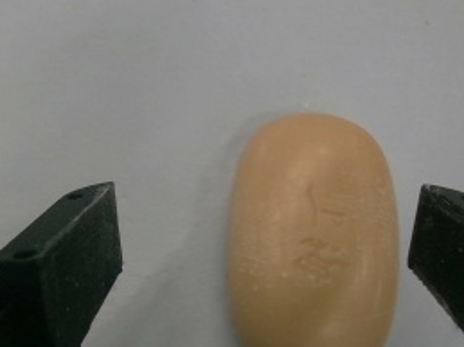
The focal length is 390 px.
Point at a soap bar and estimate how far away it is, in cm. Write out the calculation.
Position in the image: (313, 243)
Edges: (227, 247), (398, 247)
Size in pixels = 398 - 227 = 171 px
Actual size ~ 5.7 cm
Distance from the camera = focal length * actual size / size in pixels = 390 * 5.7 / 171 = 13.0 cm
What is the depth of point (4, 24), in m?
0.160
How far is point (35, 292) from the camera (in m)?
0.069
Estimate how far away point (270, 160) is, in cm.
13.3
